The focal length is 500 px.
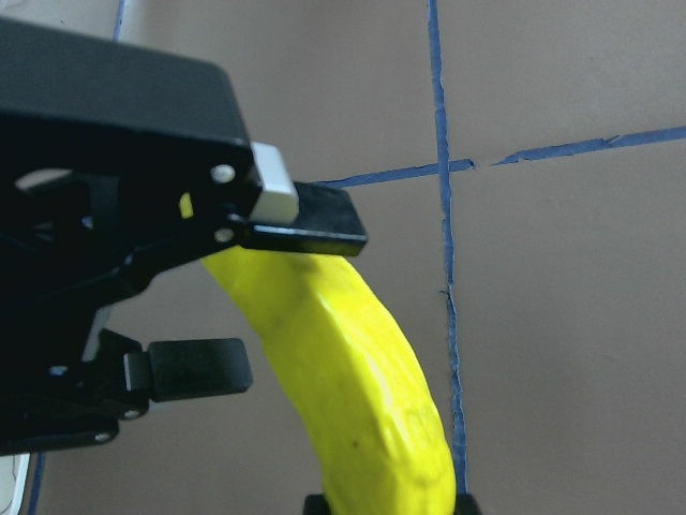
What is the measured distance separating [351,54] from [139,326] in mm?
340

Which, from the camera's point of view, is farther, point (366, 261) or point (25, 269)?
point (366, 261)

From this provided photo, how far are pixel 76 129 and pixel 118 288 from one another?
44mm

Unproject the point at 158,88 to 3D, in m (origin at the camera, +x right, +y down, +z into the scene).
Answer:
(-0.039, -0.035, 0.103)

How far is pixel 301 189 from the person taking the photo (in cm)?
14.1

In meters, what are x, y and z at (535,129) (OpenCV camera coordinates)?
(0.158, -0.104, 0.410)

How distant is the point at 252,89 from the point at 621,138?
35.3 cm

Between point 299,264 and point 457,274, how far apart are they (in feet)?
0.900

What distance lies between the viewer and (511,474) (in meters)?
0.343

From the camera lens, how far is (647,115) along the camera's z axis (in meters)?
0.383

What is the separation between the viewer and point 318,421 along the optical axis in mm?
135

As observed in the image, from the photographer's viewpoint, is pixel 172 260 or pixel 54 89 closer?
pixel 54 89

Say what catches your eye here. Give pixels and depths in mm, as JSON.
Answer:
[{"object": "banana", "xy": [343, 366], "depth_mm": 129}]

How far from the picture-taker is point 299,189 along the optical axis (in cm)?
14.0

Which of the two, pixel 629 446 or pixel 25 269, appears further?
pixel 629 446

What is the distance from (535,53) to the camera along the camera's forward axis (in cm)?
43.0

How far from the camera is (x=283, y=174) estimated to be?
4.88 inches

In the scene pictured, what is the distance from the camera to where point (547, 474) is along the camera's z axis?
0.336 m
